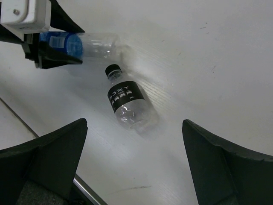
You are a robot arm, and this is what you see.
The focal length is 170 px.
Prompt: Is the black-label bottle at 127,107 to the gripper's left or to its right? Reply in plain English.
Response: Left, as far as I can tell.

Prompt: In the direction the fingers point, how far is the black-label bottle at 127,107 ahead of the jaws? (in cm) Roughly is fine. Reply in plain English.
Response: Around 10 cm to go.

